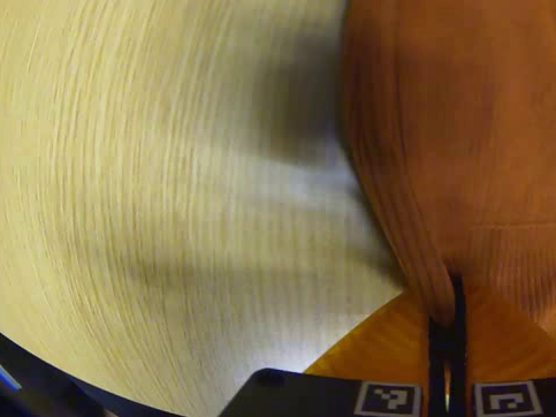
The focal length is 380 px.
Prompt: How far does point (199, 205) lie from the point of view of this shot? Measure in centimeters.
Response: 14.7cm.

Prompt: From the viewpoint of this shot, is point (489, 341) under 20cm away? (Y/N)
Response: Y

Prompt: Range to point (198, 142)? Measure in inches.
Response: I'd estimate 5.5in.

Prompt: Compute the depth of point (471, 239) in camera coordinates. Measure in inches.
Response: Roughly 5.1in from the viewpoint.

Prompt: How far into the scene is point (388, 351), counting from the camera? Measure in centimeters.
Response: Approximately 9.5cm.

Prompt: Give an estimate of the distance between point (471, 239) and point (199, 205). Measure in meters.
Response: About 0.108m.

